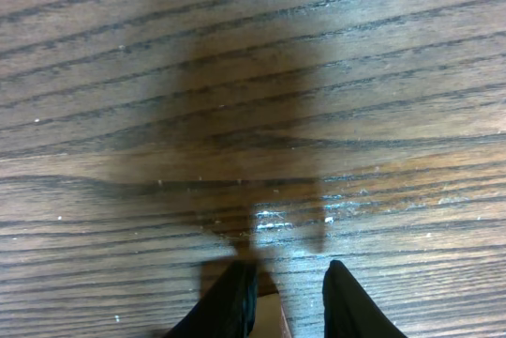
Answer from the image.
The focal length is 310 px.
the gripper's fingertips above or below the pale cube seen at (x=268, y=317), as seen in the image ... Above.
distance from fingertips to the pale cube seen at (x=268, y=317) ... 1.8 cm.
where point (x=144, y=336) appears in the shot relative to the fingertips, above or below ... Below.
